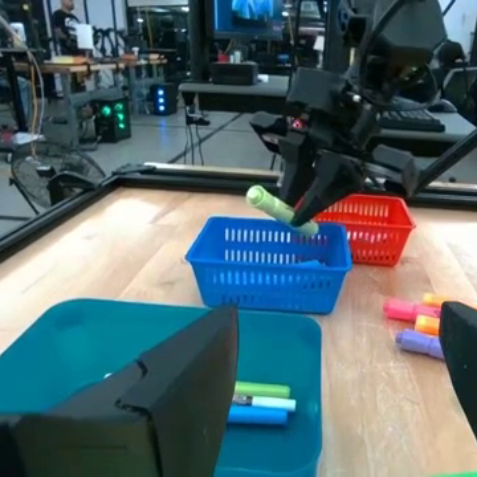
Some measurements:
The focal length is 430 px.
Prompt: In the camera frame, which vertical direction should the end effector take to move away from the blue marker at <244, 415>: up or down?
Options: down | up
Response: up

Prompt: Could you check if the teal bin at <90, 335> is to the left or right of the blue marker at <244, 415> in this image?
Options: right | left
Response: left

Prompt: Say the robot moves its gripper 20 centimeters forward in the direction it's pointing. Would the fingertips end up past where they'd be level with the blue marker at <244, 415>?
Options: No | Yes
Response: Yes

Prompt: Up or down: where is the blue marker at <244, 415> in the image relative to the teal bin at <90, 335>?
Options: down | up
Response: down

